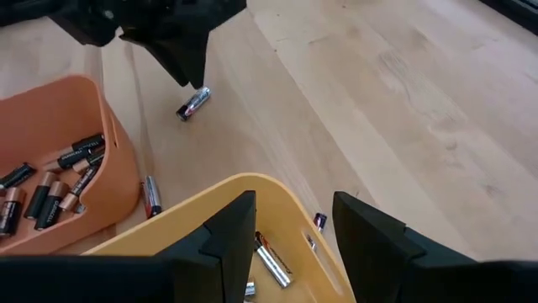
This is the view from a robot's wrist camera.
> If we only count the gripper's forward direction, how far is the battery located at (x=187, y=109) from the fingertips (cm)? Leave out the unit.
22.2
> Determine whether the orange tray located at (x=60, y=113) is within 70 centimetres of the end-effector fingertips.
Yes.
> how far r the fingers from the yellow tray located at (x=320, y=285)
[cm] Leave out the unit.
11.5
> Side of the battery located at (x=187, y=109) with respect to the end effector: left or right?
left
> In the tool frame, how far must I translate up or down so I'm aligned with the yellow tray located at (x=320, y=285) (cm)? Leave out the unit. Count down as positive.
10.0
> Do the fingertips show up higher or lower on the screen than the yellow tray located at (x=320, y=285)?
Higher.
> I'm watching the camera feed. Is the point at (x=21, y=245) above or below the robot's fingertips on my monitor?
Below.
